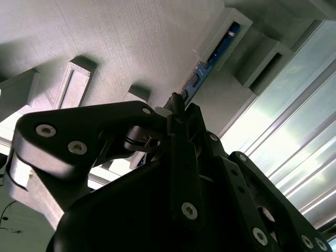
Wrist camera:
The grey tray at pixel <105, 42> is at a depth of 15.2 cm.
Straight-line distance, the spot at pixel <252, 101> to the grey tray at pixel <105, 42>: 12.9 cm.
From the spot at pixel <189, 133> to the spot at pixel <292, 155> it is 14.1 cm.
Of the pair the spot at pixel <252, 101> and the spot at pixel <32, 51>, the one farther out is the spot at pixel <252, 101>.
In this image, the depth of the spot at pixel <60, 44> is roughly 15.3 cm.
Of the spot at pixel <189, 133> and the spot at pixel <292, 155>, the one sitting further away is the spot at pixel <292, 155>.
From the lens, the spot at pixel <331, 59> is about 16.2 cm away.
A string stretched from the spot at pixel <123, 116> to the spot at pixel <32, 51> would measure 11.1 cm.
